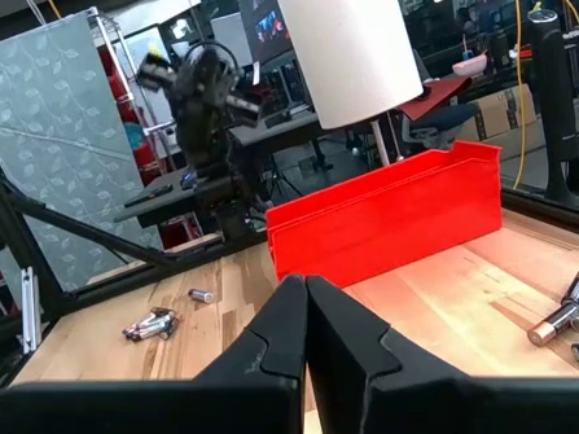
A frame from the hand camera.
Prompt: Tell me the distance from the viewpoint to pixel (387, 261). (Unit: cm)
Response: about 51.8 centimetres

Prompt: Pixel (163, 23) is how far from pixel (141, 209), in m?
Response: about 2.793 metres

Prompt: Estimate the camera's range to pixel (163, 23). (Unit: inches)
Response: about 135.1 inches

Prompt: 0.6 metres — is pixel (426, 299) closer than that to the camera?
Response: yes

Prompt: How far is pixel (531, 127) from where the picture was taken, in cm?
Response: about 387.9 centimetres

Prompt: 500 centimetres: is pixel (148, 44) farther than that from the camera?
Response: no

